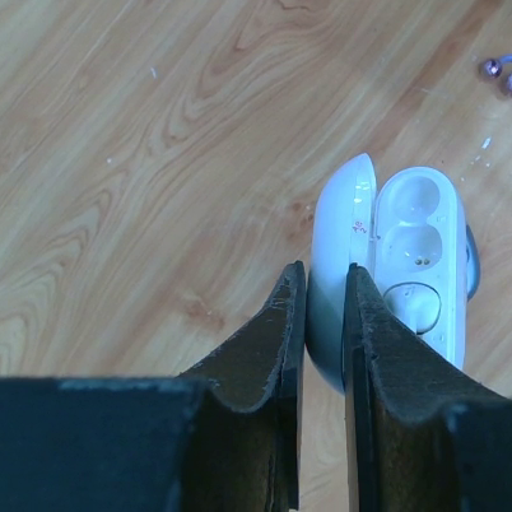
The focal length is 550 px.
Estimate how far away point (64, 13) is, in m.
0.366
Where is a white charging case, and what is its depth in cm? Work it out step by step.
Position in the image: (392, 232)
Edge pixels: (310, 271), (466, 276)
Size in the image = √((466 − 310)² + (276 − 271)²) = 156 px
True size ≈ 4.3 cm
Distance from the camera = focal length × true size / size in the image = 550 × 4.3 / 156 = 15.2 cm
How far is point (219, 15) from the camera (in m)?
0.359
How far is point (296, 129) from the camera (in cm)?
35.3
